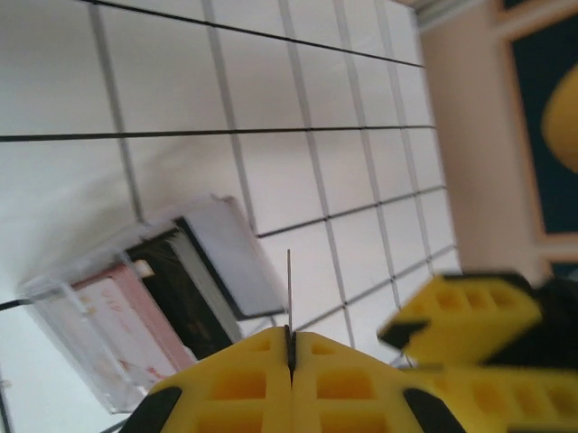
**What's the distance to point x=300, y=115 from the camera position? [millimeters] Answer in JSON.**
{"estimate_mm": 388}

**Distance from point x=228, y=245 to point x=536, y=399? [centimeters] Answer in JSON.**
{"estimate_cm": 17.4}

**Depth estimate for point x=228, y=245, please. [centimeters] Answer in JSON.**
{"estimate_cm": 23.6}

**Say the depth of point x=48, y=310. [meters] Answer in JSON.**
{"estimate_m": 0.224}

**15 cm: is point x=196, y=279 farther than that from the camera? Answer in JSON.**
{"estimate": true}

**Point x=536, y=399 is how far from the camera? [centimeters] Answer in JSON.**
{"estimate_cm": 11.6}

